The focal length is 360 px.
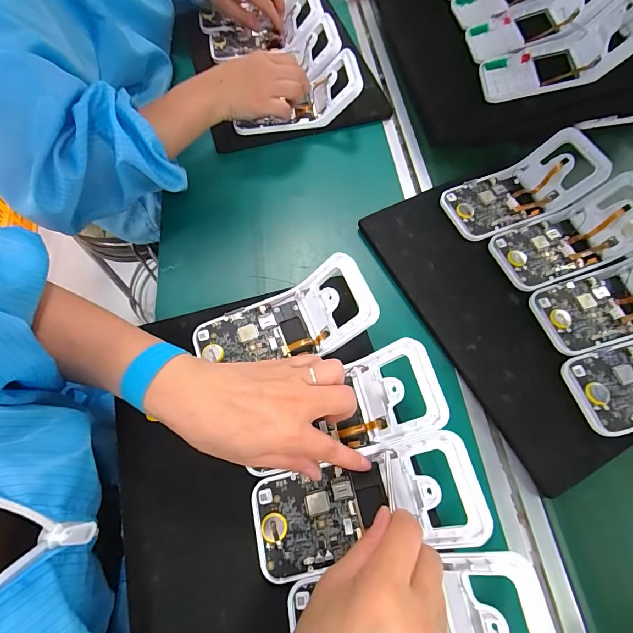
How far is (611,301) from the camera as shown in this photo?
0.376 metres

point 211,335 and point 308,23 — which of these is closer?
point 211,335

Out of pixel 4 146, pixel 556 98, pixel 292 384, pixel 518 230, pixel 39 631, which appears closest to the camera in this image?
pixel 39 631

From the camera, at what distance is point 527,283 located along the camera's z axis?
38.6 centimetres

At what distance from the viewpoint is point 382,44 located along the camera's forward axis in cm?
59.7

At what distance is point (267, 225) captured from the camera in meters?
0.443

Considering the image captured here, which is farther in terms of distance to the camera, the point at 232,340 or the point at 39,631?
the point at 232,340

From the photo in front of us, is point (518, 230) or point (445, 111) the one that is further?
point (445, 111)

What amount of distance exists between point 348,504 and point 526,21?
26.50 inches

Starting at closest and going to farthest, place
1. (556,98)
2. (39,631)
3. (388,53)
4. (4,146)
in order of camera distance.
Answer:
(39,631) < (4,146) < (556,98) < (388,53)

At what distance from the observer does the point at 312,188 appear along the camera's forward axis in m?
0.461

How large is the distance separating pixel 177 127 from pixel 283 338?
0.897 feet

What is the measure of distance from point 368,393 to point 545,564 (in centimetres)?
19.9

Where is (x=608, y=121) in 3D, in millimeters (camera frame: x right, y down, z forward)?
(405, -271, 506)

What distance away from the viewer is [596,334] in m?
0.359

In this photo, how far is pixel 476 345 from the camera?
1.193 feet

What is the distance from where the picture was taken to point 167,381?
258 millimetres

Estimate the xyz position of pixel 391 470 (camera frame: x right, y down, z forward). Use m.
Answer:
(0.062, 0.128, 0.303)

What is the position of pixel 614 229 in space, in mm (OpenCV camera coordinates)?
(325, -95, 399)

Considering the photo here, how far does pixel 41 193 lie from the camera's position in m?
0.354

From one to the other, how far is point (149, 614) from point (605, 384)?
0.428 m

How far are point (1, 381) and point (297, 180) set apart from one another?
0.362 metres

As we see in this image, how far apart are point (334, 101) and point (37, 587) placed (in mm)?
516
